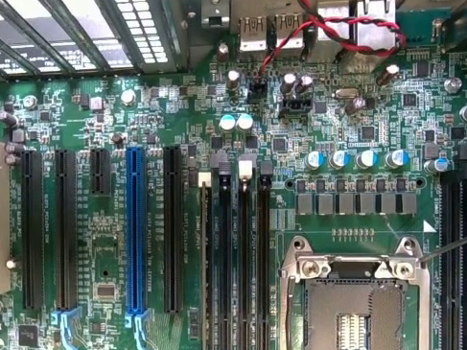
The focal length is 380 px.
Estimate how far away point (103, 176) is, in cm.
20.7
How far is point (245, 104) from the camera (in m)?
0.206
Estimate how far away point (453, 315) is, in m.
0.192
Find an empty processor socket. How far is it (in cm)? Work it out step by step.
Position in the image: (351, 331)
Opposite edges: (306, 332), (401, 335)
Apparent size = sqrt((401 - 306)^2 + (335 - 332)^2) = 95 px
Physical size: about 4.8 cm
Depth = focal length * physical size / apparent size = 380 * 4.8 / 95 = 19.2 cm
